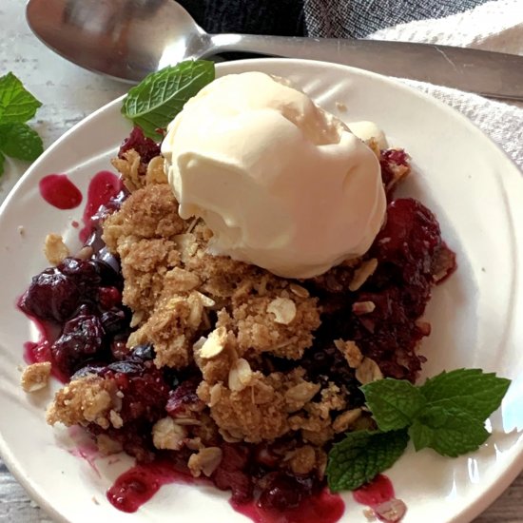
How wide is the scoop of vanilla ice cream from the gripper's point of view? 75 millimeters
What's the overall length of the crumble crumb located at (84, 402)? 24 millimeters
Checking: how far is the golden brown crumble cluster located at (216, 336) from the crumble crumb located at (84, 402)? 48 millimeters
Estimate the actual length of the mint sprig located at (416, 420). 64 millimeters
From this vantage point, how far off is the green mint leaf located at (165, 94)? 456 millimeters
